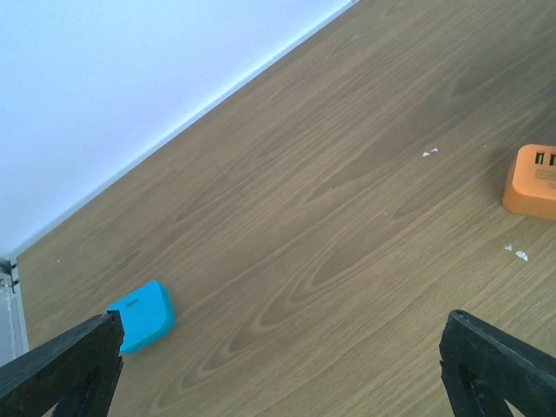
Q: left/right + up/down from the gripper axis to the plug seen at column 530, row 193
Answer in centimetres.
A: 19.3 to the right, 2.6 down
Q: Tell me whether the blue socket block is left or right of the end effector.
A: left
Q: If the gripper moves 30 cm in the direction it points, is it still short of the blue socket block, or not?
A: No.
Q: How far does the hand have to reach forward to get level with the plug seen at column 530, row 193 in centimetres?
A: 16.8
